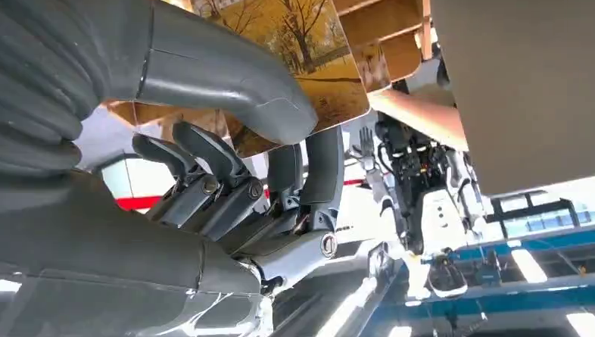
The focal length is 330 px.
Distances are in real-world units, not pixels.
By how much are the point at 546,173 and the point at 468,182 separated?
207.6 cm

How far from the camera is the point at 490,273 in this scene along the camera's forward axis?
3.870 metres

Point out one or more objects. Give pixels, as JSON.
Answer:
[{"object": "card", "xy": [303, 48]}]

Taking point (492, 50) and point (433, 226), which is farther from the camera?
point (433, 226)

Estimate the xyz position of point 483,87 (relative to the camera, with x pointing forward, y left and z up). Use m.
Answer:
(0.295, -0.171, 0.075)

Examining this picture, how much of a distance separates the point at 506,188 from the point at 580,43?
0.137m

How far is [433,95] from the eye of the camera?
2772 millimetres

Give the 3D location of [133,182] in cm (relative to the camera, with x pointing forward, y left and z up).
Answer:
(322.5, 159.3, -13.3)

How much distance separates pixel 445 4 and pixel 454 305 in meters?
4.427

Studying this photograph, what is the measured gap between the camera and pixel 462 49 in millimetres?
318

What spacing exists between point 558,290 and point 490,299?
2.280ft

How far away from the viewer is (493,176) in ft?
0.871

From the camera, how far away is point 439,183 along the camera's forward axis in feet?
6.692

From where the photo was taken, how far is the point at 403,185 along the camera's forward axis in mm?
2071

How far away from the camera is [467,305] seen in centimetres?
388.0

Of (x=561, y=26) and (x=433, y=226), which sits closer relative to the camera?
(x=561, y=26)

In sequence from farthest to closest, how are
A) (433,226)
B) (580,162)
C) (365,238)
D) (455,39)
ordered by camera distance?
(365,238) → (433,226) → (455,39) → (580,162)

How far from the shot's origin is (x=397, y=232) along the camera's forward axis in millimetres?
1986
